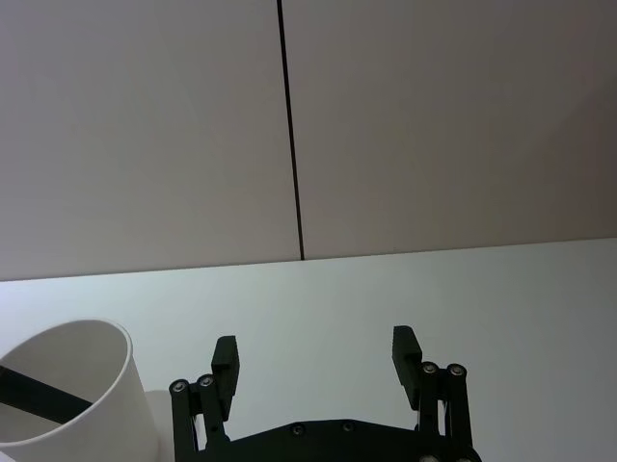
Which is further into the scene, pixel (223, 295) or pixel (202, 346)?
Pixel (223, 295)

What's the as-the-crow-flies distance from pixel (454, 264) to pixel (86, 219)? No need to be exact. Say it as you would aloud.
Forty-three centimetres

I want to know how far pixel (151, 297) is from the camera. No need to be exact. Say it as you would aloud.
Forty-four centimetres

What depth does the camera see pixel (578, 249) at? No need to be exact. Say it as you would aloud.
Forty-six centimetres

